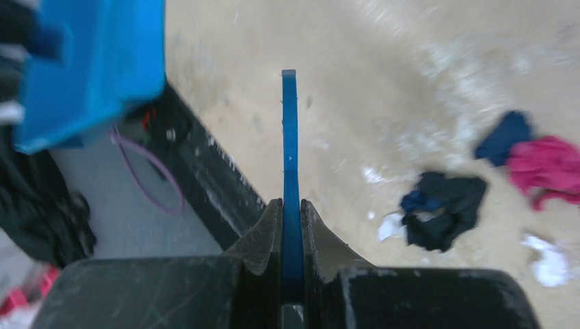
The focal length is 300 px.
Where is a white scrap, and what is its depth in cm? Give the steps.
Position in the image: (550, 266)
Edge pixels: (539, 238), (556, 285)
Apparent size = √((556 − 539)² + (285 − 238)²) = 50 px
True size ≈ 4.6 cm
Depth = focal length × true size ÷ apparent size = 300 × 4.6 ÷ 50 = 27.6 cm
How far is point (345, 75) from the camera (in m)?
0.328
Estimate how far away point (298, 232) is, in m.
0.101
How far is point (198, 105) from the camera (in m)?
0.430
